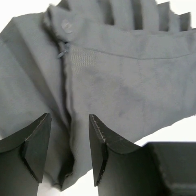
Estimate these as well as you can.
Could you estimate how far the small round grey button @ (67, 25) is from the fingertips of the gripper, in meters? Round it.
0.10
